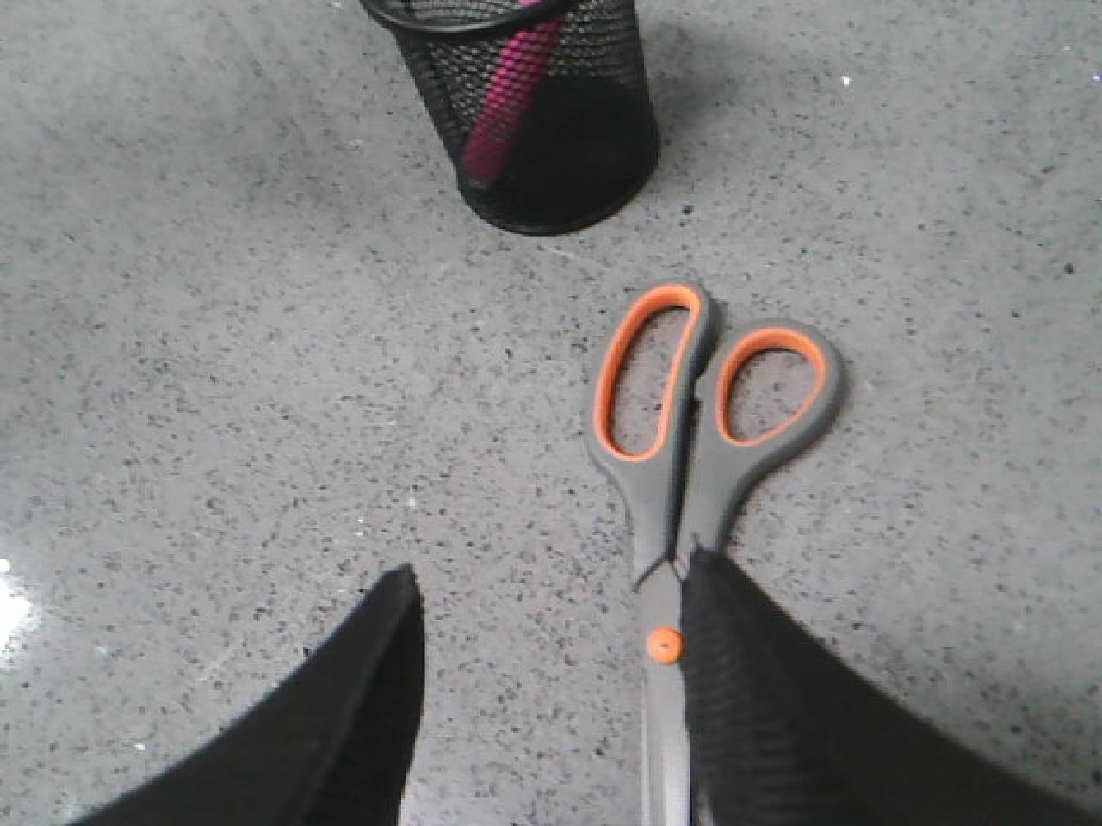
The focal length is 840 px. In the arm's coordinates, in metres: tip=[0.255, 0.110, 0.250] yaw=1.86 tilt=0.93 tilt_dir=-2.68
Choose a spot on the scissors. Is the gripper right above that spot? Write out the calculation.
Scissors: at (686, 486)
Going straight down, the gripper lands at: (675, 763)
Gap right in the picture: about 0.012 m
Gap up in the picture: about 0.076 m
Picture right, in the arm's axes = (cos(yaw), sin(yaw)) = (cos(1.86), sin(1.86)) = (-0.285, 0.958)
Picture up, in the arm's axes = (-sin(yaw), cos(yaw)) = (-0.958, -0.285)
Move = gap right * picture right + gap up * picture up = 0.012 * (-0.285, 0.958) + 0.076 * (-0.958, -0.285) = (-0.076, -0.010) m
Goal = tip + move = (0.255, 0.110) + (-0.076, -0.010) = (0.179, 0.100) m
Length of the move = sqrt((-0.076)^2 + (-0.010)^2) = 0.077 m
Lined up (within 0.02 m)? 0.077 >= 0.02, so no
